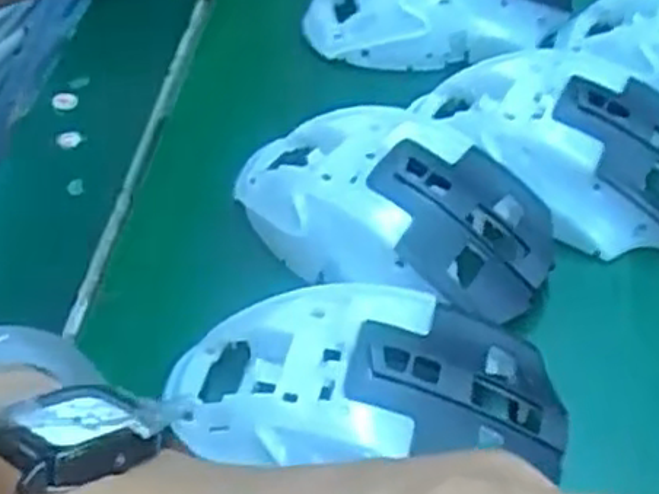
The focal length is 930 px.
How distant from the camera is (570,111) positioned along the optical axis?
31.9cm

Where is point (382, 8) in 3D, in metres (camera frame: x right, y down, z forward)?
(0.022, -0.098, 0.372)

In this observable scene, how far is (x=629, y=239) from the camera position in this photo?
1.028 feet

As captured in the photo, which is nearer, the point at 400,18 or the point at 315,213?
the point at 315,213

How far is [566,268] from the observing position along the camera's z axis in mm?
308

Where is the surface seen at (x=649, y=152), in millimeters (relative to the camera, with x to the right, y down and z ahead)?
(113, -33, 318)

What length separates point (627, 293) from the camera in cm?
30.6

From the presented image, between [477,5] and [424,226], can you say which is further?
[477,5]

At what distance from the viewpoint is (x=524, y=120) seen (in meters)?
0.320

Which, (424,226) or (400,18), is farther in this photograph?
(400,18)

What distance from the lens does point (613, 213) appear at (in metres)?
0.314

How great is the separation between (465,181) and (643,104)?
0.078 meters

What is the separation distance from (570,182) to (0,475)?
0.212 m

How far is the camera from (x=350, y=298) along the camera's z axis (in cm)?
27.5

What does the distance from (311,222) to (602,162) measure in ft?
0.336

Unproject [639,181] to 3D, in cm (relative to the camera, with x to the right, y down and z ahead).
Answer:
(10.8, -2.3, 31.6)

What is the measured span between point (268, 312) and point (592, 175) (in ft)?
0.398

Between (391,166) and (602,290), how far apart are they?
0.269ft

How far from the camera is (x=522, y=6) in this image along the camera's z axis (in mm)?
382

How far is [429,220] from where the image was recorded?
29.9 centimetres

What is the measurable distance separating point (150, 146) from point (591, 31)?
0.189 meters
